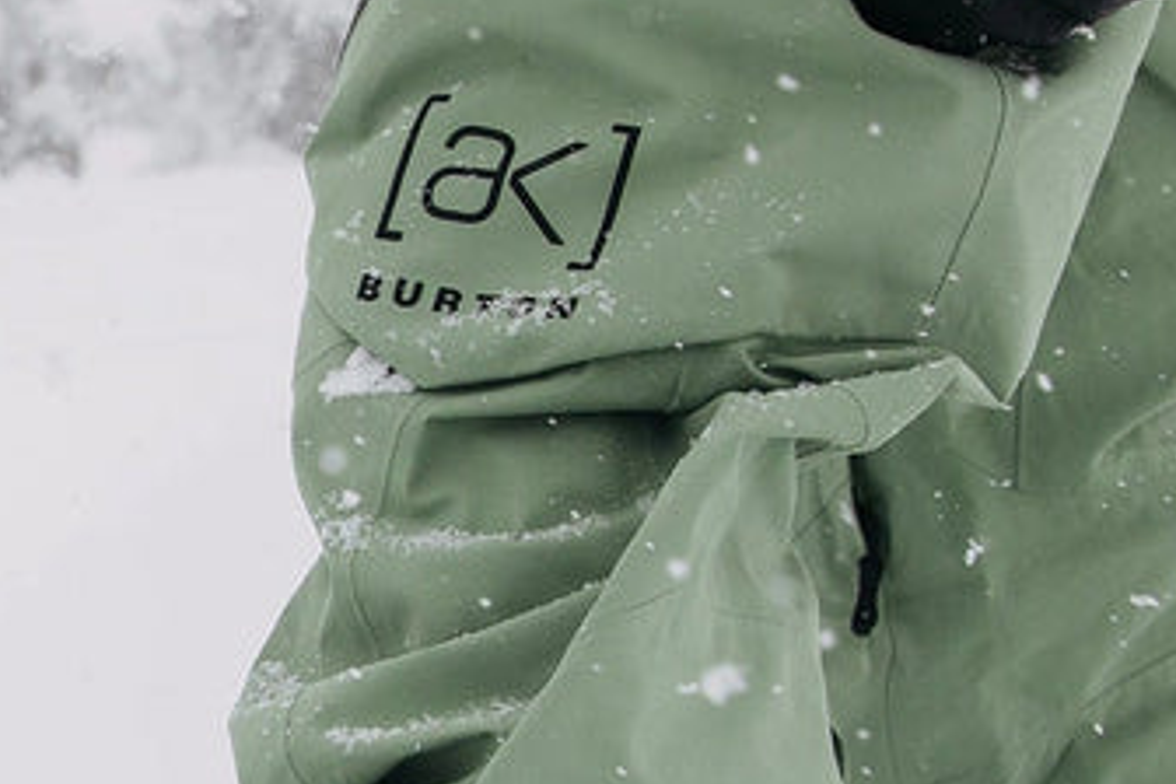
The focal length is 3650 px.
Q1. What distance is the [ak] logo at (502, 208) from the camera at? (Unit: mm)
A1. Approx. 1222 mm.

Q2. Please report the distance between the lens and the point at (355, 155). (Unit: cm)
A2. Approx. 126.1 cm.

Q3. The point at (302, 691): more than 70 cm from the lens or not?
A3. Yes.

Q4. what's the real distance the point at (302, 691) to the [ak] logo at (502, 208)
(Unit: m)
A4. Approx. 0.183 m.

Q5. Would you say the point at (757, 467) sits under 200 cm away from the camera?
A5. Yes.

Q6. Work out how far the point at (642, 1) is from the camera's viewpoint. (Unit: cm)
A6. Approx. 121.3 cm.

